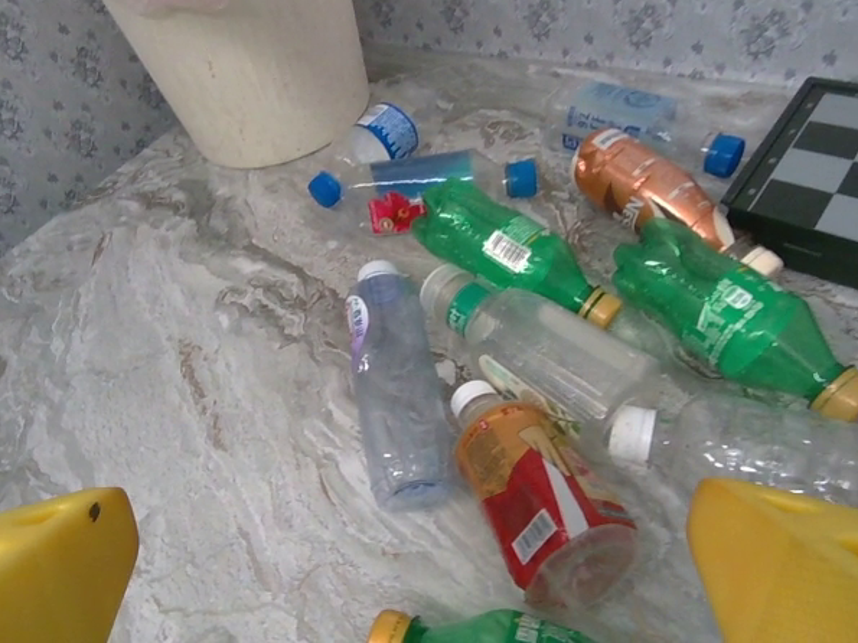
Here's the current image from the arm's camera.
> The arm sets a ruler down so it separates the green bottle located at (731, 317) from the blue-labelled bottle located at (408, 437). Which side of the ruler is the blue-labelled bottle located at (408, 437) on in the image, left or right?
left
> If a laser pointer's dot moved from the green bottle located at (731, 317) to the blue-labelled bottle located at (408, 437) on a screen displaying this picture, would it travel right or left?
left
